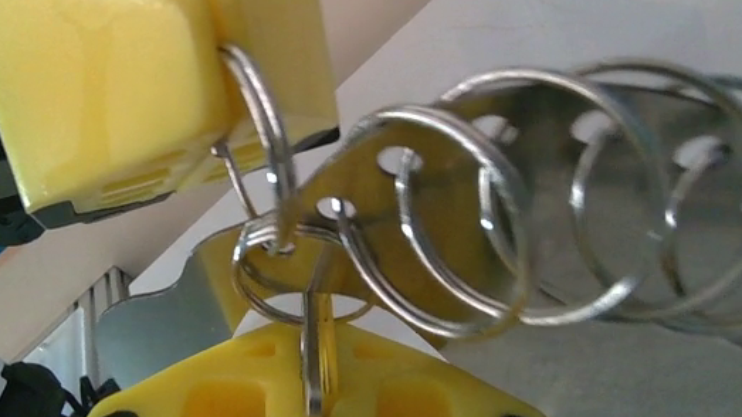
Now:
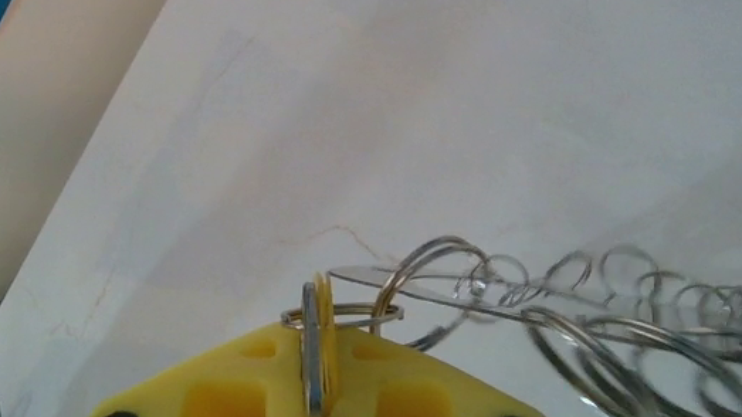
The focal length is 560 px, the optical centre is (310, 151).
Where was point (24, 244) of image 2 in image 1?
[175, 225]
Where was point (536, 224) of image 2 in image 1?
out of view
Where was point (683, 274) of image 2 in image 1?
out of view
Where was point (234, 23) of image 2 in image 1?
[467, 61]
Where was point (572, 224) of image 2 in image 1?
out of view
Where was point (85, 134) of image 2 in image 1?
hidden
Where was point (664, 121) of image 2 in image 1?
out of view
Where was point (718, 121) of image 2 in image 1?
out of view
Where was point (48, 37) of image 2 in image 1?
hidden
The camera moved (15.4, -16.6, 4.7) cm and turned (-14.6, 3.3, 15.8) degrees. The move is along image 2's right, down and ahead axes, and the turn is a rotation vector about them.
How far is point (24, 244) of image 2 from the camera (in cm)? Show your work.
Same point in image 1: (175, 225)
Lens distortion: small
With the camera's turn undone = (175, 225) rotated by (14.6, -3.3, -15.8) degrees = (148, 122)
Disparity in x = 148 − 24 = 124 px
Pixels from centre = 148 − 310 = -162 px
Depth = (focal length × move right − pixels from centre × move ahead) / disparity = (560 × 15.4 − (-162) × 4.7) / 124 = (8624 − (-761.4)) / 124 = 9385.4 / 124 = 75.7 cm
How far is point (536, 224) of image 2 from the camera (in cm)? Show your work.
Same point in image 1: out of view, so can't triangulate
Depth by eye ≈ 26.4 cm
